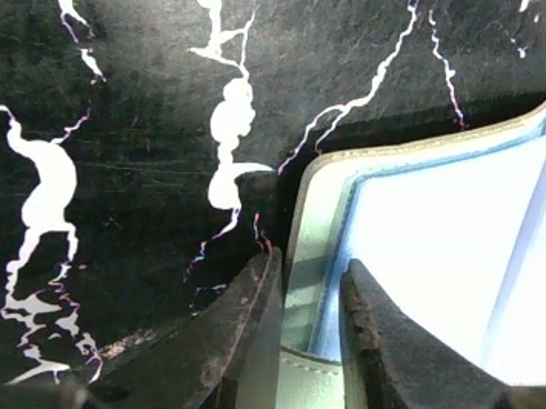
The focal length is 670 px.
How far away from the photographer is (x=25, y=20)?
0.312 ft

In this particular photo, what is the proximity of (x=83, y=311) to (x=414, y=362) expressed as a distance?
74 millimetres

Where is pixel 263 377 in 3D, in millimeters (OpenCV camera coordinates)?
(-1, 30, 116)

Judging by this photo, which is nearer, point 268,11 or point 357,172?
point 268,11

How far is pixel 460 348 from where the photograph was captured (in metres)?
0.21

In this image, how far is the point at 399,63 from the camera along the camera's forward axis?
133mm

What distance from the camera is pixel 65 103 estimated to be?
4.15 inches

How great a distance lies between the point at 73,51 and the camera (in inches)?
3.97

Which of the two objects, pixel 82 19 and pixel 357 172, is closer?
pixel 82 19

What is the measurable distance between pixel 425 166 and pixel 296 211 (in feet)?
0.11

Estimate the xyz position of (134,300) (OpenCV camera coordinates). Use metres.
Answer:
(-0.028, 0.019, 0.138)

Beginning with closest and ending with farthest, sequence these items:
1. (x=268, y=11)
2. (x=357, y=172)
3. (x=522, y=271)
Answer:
(x=268, y=11), (x=357, y=172), (x=522, y=271)

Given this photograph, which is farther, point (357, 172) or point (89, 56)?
point (357, 172)

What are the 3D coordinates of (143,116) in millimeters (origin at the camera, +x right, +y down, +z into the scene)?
(-21, -15, 113)

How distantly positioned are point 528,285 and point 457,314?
2.4 centimetres

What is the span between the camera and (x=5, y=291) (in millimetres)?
121

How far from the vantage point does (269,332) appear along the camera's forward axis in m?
0.13

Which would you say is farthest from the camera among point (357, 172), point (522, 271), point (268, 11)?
point (522, 271)

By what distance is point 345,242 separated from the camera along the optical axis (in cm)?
15.1

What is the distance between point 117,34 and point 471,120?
8.9 centimetres

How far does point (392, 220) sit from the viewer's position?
155 millimetres

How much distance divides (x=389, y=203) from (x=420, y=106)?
0.02 metres

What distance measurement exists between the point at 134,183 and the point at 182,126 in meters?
0.01
